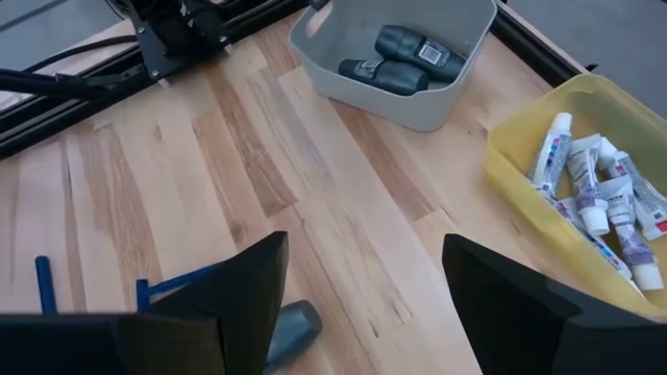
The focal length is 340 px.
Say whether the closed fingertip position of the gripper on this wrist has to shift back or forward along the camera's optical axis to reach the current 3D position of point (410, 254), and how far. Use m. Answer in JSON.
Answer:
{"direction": "forward", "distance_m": 0.229}

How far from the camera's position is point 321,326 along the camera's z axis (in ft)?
0.984

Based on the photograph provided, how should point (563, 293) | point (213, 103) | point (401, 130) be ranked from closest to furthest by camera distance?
point (563, 293)
point (401, 130)
point (213, 103)

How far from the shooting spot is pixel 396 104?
0.361 m

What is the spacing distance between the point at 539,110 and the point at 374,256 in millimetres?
215

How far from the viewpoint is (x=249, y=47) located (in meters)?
0.506

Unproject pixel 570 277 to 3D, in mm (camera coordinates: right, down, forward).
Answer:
(213, 78, 301)

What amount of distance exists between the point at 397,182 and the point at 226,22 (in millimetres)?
368

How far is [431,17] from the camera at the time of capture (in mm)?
403

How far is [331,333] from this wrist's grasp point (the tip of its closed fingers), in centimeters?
24.1

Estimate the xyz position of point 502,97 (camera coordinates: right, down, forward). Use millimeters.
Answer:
(199, -109, 396)

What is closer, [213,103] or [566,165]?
[566,165]

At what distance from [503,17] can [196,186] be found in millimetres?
441

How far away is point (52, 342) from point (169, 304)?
1.01 inches

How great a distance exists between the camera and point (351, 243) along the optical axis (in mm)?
353

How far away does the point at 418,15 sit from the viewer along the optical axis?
41.0 cm

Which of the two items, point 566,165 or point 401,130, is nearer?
point 566,165

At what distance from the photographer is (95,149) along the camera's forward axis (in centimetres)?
47.2

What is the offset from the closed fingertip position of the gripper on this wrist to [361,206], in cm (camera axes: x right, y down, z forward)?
(1.9, -0.1, 25.9)

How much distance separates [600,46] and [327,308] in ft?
5.706

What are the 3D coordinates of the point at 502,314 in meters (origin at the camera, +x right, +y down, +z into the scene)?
(0.037, 0.027, 0.074)

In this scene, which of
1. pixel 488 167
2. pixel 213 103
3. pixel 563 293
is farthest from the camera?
pixel 213 103

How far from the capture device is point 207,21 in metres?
0.481

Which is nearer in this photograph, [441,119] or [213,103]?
[441,119]

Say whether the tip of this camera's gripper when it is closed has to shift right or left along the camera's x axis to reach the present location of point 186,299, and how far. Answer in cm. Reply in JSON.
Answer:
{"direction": "left", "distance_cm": 3.8}

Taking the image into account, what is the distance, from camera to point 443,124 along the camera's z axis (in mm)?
394

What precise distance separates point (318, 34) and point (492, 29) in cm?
22.6
